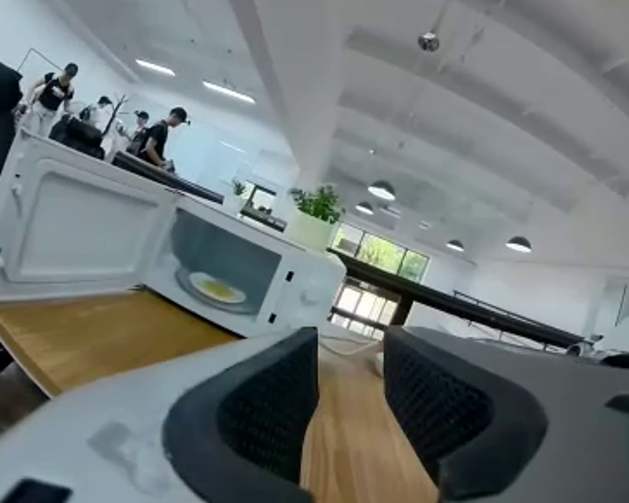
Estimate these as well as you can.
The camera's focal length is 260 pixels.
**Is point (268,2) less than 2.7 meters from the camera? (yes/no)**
yes

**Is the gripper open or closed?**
It is open.

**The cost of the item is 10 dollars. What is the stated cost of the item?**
The stated cost of the item is 10 dollars.

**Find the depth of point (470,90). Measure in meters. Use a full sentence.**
From the viewpoint of this photo, point (470,90) is 2.72 meters away.

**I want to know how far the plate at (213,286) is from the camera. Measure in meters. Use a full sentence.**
Looking through the camera, the plate at (213,286) is about 0.68 meters away.

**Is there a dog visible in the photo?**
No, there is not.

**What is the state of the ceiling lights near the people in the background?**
The ceiling lights near the people are switched on.

